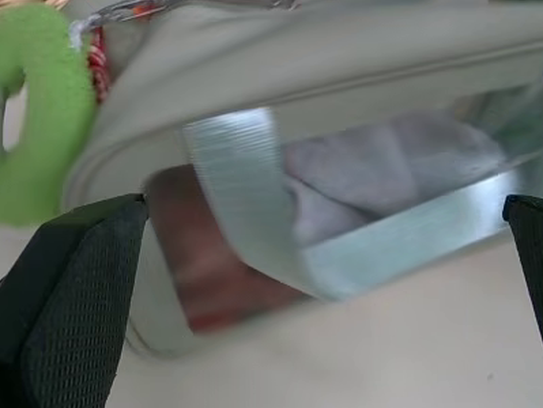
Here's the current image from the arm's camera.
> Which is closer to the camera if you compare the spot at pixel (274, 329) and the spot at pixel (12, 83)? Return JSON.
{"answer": "spot at pixel (12, 83)"}
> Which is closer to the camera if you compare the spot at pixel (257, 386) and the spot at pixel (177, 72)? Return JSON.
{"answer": "spot at pixel (177, 72)"}
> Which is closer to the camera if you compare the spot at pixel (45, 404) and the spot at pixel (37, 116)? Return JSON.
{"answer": "spot at pixel (45, 404)"}
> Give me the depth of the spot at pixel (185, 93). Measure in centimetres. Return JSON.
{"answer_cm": 15.0}
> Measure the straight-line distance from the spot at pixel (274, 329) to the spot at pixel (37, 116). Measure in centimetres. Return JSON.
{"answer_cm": 14.8}
